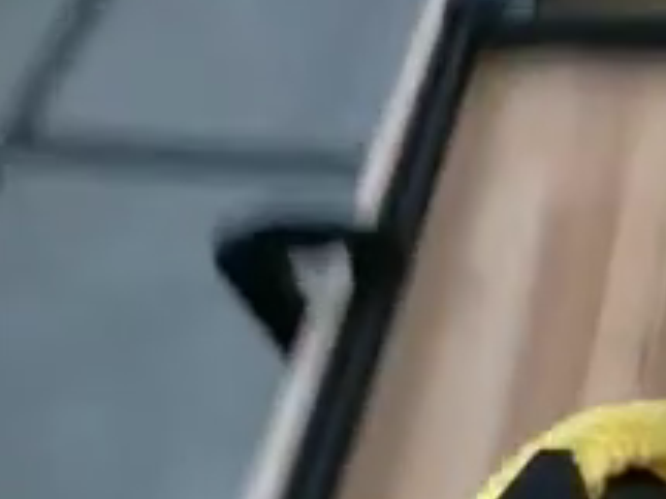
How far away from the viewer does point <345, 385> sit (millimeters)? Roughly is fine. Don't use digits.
Four hundred forty-eight millimetres

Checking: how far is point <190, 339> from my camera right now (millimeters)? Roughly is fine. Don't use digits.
One thousand six hundred fifty-one millimetres

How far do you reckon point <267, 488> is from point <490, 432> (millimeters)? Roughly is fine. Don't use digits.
Ninety-eight millimetres

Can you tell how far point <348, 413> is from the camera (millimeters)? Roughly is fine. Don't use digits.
Four hundred forty millimetres

